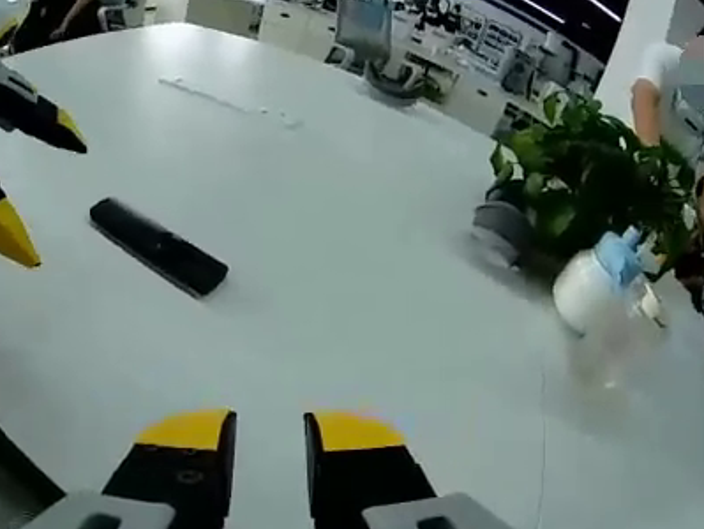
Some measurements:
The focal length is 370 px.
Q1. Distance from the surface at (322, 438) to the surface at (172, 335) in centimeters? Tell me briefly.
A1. Straight line: 21.2 cm.

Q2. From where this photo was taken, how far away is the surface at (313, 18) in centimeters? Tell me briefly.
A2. 229.8 cm, roughly.

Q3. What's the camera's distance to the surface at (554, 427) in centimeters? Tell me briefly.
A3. I'd say 33.1 cm.

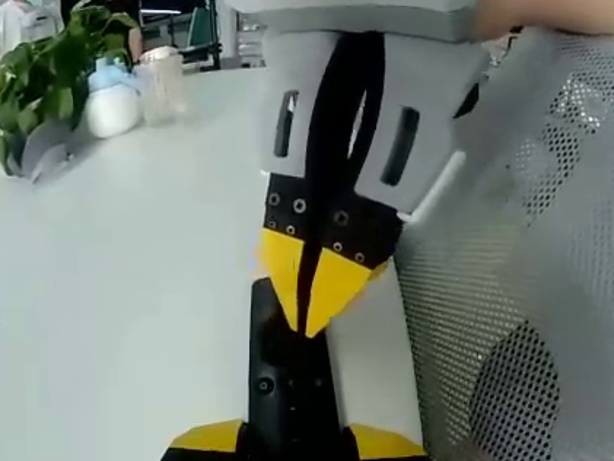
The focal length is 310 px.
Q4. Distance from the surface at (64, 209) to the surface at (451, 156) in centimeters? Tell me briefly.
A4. Straight line: 37.0 cm.

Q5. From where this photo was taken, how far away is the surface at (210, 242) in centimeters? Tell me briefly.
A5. 22.4 cm, roughly.

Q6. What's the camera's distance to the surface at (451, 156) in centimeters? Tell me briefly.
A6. I'd say 8.8 cm.

